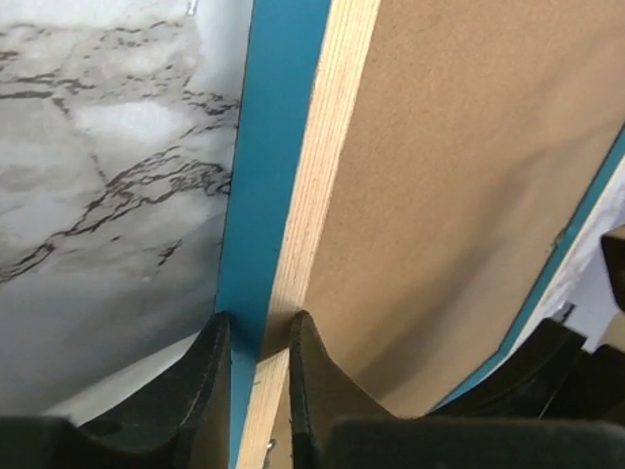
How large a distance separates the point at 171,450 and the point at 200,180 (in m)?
0.073

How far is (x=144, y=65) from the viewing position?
97mm

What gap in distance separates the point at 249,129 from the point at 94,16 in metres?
0.042

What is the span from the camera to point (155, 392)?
0.088m

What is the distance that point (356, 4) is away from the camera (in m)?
0.103

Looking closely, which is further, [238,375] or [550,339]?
[550,339]

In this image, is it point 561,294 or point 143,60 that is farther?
point 561,294

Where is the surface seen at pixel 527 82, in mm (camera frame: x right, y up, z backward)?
(85, 60, -216)

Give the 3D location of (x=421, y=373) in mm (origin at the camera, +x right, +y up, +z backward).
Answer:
(65, -83, -317)

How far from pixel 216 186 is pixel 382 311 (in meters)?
0.119

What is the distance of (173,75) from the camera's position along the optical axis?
10.2 cm

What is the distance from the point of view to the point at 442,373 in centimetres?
35.1

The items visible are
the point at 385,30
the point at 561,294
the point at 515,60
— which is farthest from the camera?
the point at 561,294

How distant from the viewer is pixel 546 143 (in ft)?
0.894

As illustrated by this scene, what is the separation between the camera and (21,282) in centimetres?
10.0

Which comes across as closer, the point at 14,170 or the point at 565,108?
the point at 14,170

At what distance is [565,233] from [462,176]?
0.235 metres

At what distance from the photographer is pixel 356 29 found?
10.7cm

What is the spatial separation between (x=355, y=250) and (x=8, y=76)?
0.120m

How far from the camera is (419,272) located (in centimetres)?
23.6

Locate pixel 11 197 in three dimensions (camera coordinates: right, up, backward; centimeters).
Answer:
(-5.3, 0.6, -9.0)

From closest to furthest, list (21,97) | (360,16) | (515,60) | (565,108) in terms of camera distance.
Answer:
(21,97), (360,16), (515,60), (565,108)

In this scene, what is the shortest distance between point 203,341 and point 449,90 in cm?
11.2
